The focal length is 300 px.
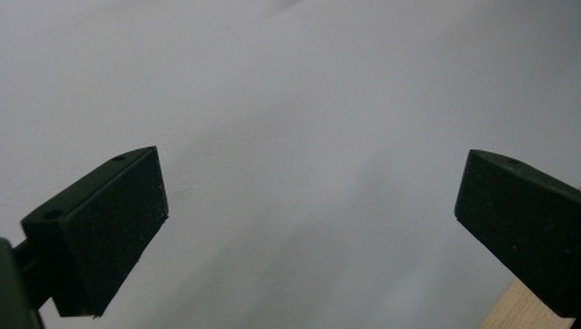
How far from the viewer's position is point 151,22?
0.702 ft

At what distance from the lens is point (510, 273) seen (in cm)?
13.0

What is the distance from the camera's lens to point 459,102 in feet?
0.584

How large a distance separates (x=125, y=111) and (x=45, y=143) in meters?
0.044

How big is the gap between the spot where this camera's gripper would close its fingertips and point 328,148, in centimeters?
5.1

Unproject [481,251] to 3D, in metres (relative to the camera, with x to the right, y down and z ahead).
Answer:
(0.087, 0.039, 0.134)

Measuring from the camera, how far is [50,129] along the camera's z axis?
166 millimetres

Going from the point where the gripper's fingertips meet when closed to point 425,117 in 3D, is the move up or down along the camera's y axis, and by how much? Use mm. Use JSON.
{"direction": "up", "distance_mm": 30}

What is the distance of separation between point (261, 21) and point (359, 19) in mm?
72

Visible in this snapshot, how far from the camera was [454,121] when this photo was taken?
0.171 m

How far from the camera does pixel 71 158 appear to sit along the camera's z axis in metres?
0.157

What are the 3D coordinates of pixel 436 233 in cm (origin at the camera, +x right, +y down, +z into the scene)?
(6.8, 3.2, 13.8)

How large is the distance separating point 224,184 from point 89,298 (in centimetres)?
9.0

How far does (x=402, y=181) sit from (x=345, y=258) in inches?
1.96

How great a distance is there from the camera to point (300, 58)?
0.643 ft

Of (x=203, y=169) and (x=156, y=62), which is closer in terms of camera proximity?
(x=203, y=169)

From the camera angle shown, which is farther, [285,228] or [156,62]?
[156,62]

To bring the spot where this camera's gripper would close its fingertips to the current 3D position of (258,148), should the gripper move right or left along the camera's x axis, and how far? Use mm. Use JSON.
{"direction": "left", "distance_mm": 27}

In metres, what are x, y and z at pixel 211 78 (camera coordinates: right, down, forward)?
(-0.049, -0.054, 0.186)

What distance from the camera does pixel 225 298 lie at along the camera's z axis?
0.124m

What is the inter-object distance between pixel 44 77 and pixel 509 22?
0.321 m

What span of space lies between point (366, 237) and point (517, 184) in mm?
76

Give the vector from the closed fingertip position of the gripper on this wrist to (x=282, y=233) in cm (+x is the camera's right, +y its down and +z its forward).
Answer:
(-1.3, 3.0, 2.6)

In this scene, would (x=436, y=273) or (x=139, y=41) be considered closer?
(x=436, y=273)

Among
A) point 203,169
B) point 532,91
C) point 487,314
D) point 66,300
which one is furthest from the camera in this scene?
point 532,91

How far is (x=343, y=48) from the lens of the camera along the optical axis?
0.201 m

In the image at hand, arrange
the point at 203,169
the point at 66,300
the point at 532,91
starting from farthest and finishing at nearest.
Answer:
the point at 532,91
the point at 203,169
the point at 66,300
